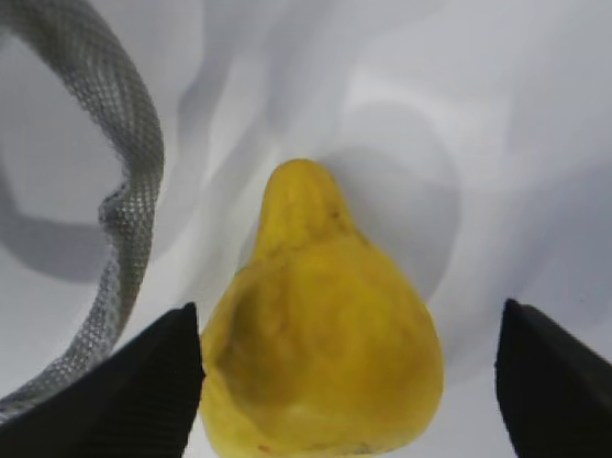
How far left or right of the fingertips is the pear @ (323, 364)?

0.6 cm to the left

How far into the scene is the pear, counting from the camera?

12.5 cm

